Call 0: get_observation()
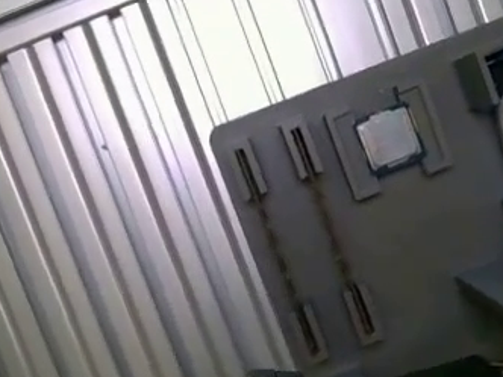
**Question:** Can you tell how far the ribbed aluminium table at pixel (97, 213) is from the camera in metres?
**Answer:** 0.39

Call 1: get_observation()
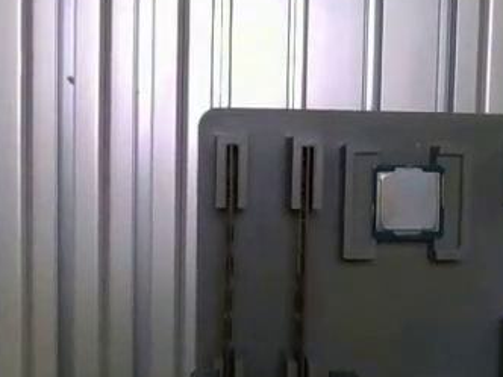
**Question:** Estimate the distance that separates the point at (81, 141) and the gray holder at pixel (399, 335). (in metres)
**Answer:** 0.19

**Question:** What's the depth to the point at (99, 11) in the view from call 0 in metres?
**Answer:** 0.38

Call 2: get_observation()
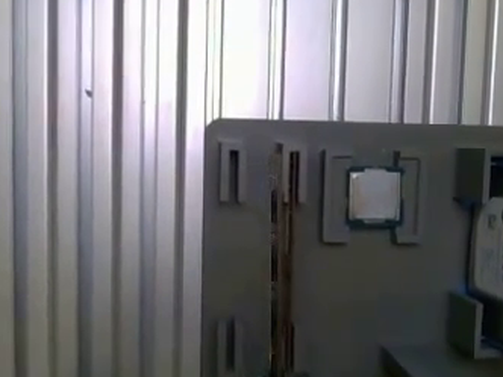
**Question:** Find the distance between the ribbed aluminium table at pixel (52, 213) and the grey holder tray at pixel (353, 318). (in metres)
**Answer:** 0.20

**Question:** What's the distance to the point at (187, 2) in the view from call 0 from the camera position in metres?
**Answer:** 0.38

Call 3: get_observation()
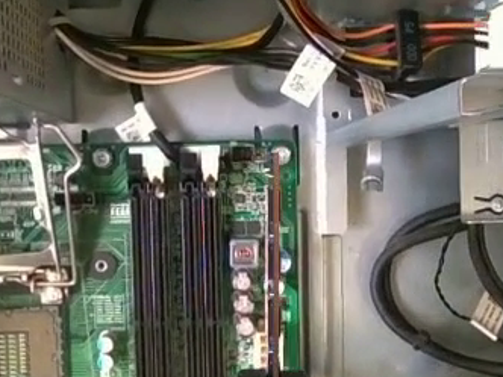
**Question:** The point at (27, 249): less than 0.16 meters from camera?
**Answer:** No

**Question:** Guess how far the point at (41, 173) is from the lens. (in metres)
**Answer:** 0.22

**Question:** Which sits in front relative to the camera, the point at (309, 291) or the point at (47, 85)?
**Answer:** point at (47, 85)

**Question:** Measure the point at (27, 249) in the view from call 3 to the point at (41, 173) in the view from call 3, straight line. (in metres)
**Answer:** 0.04

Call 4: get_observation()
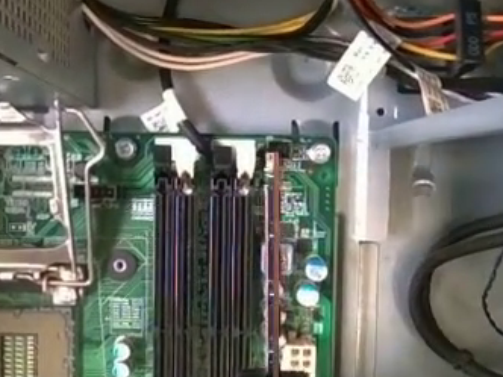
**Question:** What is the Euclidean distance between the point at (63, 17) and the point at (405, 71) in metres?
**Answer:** 0.12

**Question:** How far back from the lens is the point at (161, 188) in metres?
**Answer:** 0.22

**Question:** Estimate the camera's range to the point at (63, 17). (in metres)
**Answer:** 0.18

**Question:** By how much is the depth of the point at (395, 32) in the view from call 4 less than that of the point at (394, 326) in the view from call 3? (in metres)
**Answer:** 0.05

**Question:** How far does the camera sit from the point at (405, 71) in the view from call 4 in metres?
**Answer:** 0.22

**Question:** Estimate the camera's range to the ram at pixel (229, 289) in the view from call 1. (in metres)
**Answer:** 0.30

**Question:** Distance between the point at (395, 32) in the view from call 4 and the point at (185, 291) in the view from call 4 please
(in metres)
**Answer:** 0.12

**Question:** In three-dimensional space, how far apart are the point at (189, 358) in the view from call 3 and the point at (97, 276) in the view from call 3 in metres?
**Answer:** 0.05

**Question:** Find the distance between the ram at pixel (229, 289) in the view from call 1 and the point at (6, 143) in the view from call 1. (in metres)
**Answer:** 0.14

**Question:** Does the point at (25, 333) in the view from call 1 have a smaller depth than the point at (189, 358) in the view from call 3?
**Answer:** No

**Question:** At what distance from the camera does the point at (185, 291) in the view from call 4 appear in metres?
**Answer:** 0.22

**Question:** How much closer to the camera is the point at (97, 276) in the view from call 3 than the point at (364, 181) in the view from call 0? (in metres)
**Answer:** 0.13

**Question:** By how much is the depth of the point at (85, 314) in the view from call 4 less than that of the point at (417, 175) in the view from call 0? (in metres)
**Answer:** 0.16

